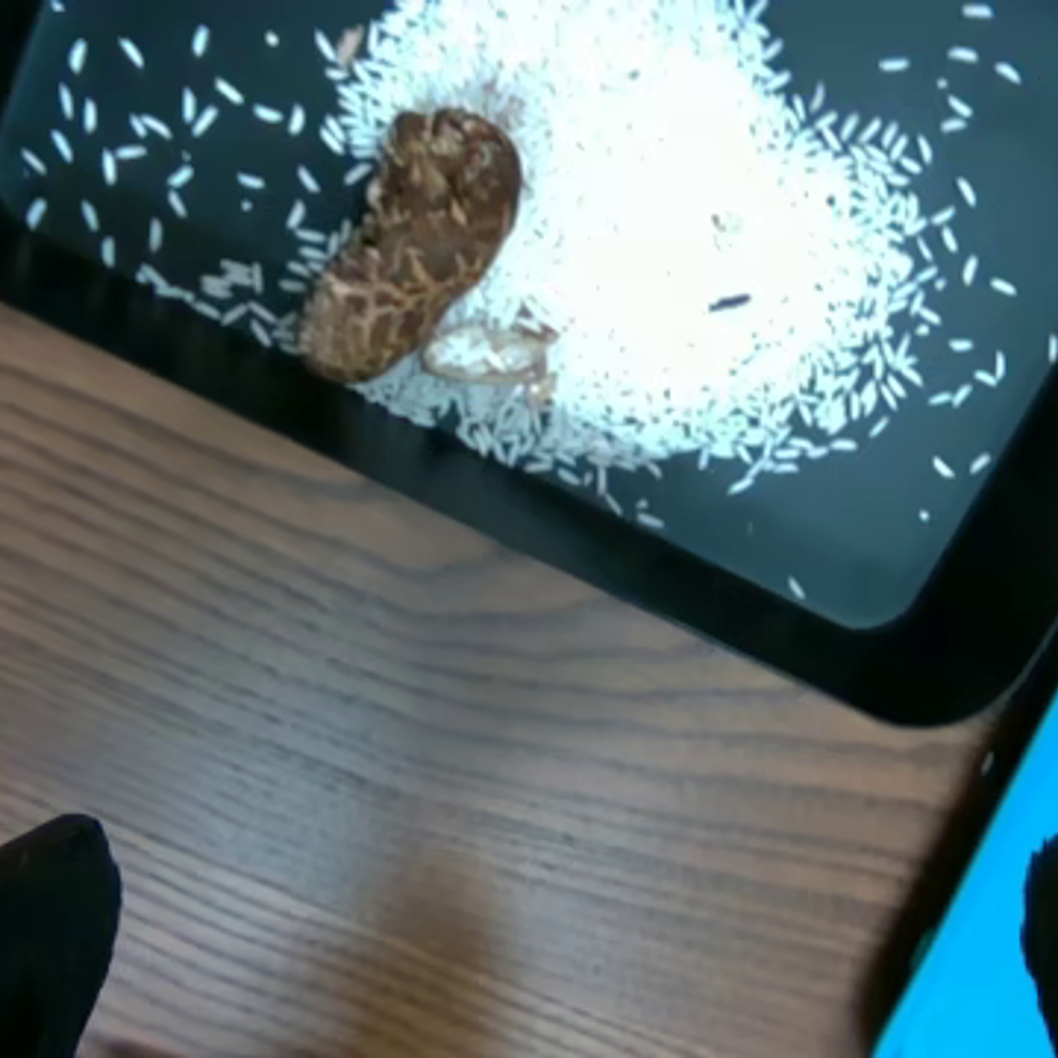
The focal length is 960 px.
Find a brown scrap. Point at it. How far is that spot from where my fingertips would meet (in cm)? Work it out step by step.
Where the fingertips would meet: pixel (568, 870), depth ~ 9.5 cm
Brown scrap: pixel (415, 239), depth ~ 19.8 cm
Forward = object depth - fingertip depth = 19.8 - 9.5 = 10.3 cm
Right of the fingertips ~ -3.3 cm
Down from the fingertips ~ -9.4 cm
Distance = sqrt(forward**2 + right**2 + down**2) = sqrt(10.3**2 + (-3.3)**2 + (-9.4)**2) = 14.3 cm
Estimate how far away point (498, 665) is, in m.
0.252
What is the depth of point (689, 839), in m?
0.267
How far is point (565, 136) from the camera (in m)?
0.217
